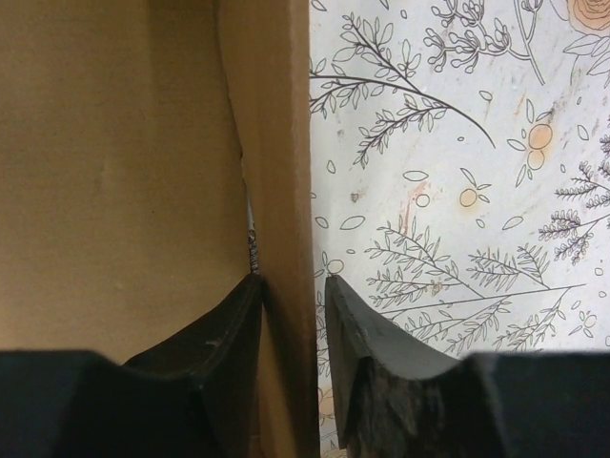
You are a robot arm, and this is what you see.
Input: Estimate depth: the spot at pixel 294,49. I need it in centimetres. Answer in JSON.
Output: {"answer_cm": 10}
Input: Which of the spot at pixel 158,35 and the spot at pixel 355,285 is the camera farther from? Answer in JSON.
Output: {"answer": "spot at pixel 355,285"}
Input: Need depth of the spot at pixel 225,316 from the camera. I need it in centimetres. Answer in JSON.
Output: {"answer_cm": 10}
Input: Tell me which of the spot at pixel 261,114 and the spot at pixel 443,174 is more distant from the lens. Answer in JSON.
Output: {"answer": "spot at pixel 443,174"}
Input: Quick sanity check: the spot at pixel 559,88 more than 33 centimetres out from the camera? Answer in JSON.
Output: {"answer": false}
